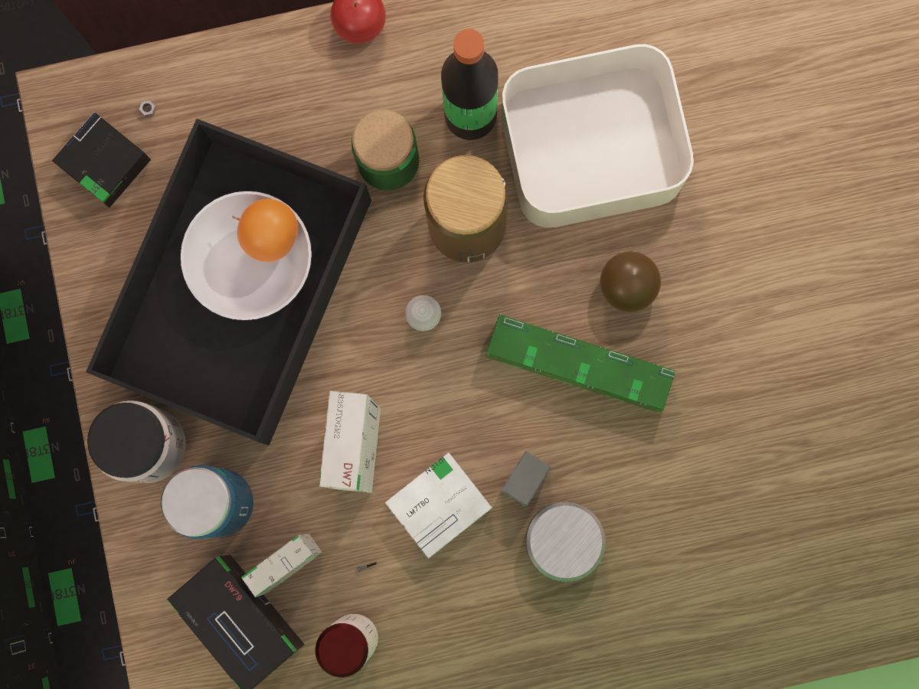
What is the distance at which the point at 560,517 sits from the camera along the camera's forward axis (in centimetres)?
142.4

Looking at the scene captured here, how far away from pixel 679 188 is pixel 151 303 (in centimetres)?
60.4

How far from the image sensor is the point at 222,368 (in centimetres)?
148.3

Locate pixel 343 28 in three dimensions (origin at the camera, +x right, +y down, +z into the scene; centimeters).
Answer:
(-13.0, -35.4, 148.7)

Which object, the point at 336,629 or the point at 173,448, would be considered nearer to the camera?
the point at 336,629

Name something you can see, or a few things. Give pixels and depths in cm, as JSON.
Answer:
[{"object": "box", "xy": [580, 364], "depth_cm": 144.0}]

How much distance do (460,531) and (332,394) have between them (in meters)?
0.237

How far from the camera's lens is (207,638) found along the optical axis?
4.495 ft

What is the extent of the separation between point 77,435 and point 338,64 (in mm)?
996

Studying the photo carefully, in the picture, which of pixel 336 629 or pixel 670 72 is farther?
pixel 670 72

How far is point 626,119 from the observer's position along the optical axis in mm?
1512

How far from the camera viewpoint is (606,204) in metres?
1.438

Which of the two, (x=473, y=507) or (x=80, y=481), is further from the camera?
(x=80, y=481)

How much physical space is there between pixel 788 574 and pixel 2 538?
49.10 inches

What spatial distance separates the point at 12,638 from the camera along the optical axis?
2.025 metres

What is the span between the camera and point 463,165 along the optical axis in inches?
53.38

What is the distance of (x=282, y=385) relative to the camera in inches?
55.70

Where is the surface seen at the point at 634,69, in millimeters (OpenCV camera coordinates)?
(201, -316, 1519)
